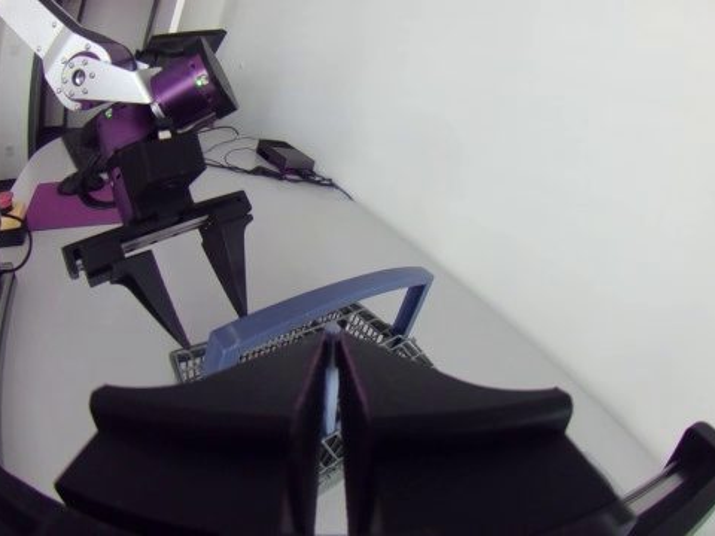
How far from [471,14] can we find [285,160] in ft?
2.373

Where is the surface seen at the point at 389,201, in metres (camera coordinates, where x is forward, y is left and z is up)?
(0.948, -0.092, 0.187)

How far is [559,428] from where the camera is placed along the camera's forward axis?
0.131ft

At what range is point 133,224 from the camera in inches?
7.76

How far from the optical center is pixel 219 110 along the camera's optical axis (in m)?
0.224

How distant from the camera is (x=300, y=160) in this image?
1073mm

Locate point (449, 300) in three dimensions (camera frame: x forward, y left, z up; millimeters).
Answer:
(707, -196, -69)

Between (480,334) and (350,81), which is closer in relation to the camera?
(480,334)

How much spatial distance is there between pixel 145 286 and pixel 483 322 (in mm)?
636

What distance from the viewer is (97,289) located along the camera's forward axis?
396 millimetres

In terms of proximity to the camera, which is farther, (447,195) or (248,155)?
(248,155)

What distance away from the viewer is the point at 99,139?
202mm

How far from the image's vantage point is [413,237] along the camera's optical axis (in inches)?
35.39

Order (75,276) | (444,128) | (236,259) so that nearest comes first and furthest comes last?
1. (75,276)
2. (236,259)
3. (444,128)

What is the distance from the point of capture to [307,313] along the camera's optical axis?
19.7cm

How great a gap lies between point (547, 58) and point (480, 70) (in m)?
0.176

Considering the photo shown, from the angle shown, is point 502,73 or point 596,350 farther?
point 502,73

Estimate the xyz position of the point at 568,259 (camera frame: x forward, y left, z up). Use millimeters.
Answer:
(595, -429, 11)

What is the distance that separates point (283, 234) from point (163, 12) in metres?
3.514

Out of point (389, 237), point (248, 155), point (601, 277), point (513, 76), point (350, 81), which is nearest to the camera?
point (601, 277)

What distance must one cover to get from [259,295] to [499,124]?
614 millimetres

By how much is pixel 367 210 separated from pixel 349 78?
0.460 meters

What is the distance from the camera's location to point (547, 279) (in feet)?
2.082
